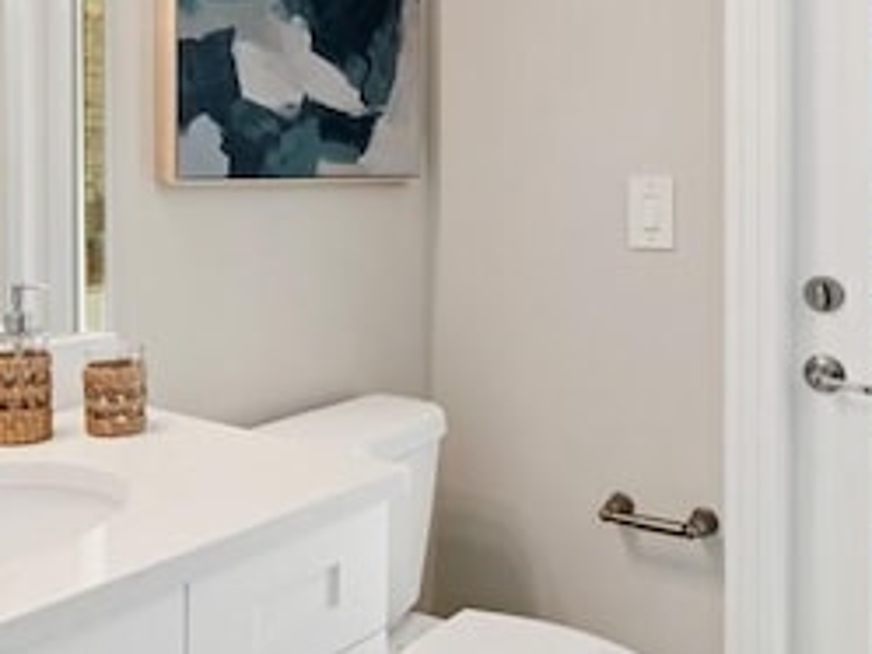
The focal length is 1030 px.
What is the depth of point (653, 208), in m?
1.721
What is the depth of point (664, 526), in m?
1.691
